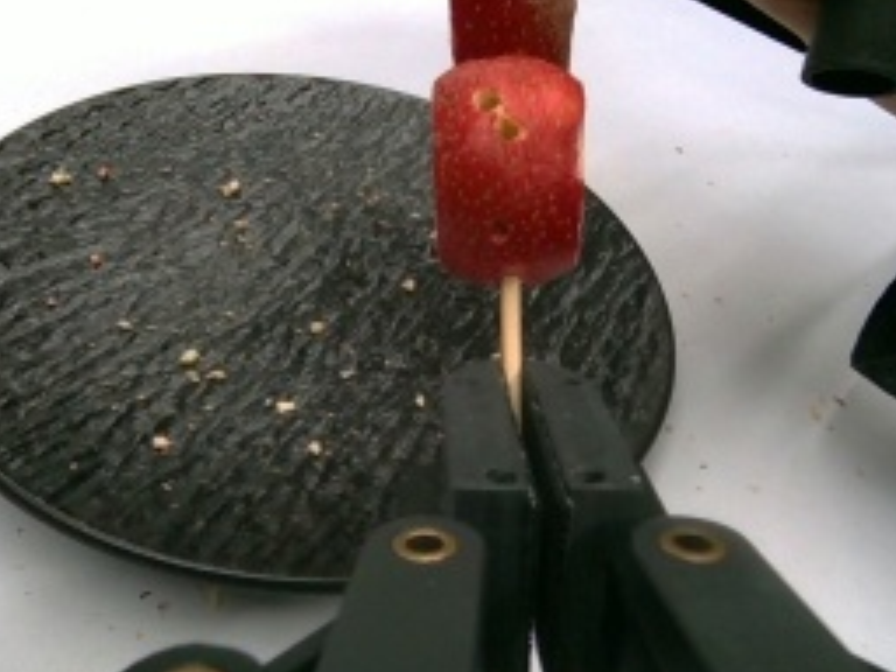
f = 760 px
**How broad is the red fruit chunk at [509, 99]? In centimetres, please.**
1.8 centimetres

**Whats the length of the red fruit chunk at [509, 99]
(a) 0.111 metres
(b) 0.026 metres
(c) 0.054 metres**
(b) 0.026 metres

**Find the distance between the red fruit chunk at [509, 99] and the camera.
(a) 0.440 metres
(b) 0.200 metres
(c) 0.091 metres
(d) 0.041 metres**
(c) 0.091 metres

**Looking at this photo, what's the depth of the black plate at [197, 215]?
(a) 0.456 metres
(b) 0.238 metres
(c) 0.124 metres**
(b) 0.238 metres

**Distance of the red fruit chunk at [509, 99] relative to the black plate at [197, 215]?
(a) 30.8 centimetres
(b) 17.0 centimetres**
(b) 17.0 centimetres

